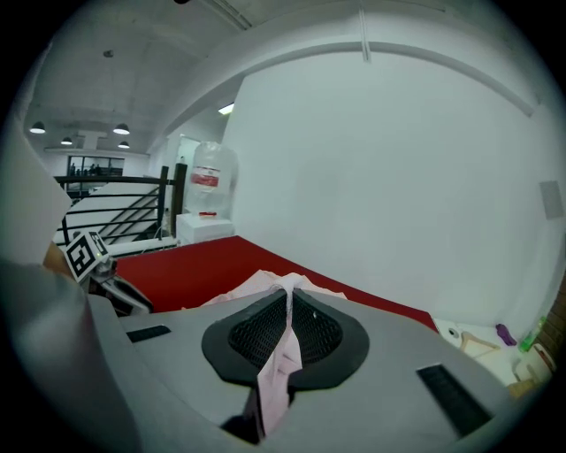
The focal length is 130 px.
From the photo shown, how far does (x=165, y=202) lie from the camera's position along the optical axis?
180.2 cm

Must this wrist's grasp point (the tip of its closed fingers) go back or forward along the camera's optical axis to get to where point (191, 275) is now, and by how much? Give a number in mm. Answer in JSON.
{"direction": "forward", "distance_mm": 284}

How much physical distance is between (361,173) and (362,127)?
221 mm

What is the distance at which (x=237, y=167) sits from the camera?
0.837 m

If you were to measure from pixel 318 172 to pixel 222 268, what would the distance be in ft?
1.940

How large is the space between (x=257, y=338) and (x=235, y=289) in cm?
37.1

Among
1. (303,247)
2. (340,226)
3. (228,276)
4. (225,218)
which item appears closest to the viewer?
(228,276)

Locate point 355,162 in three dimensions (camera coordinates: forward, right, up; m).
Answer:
(0.508, 0.281, 0.268)

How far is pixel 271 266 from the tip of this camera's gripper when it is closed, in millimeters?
513

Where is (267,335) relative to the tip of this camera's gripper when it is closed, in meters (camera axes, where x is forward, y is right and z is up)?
(-0.033, -0.008, -0.021)

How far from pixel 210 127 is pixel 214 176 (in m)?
3.943

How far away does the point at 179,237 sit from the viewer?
0.711 m

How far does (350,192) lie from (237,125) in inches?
37.40

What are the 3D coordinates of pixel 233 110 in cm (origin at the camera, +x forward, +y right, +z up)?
(86.0, -46.1, 95.5)

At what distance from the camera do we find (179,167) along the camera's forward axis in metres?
1.522

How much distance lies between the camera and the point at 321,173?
0.583 m

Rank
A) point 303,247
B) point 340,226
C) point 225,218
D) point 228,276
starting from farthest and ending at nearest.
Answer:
point 225,218 → point 303,247 → point 340,226 → point 228,276

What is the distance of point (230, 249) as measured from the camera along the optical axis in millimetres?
653

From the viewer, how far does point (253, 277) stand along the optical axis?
46.5 centimetres

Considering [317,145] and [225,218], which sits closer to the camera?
[317,145]

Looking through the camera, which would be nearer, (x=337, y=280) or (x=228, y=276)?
(x=228, y=276)

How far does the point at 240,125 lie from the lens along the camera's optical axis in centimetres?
81.7

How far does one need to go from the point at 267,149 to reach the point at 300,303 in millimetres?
814

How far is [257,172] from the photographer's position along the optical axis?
0.758 meters

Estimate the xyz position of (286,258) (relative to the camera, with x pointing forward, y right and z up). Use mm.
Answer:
(699, -13, -181)

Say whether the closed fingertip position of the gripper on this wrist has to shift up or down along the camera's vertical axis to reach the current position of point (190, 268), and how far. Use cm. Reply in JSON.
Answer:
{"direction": "down", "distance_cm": 11.2}
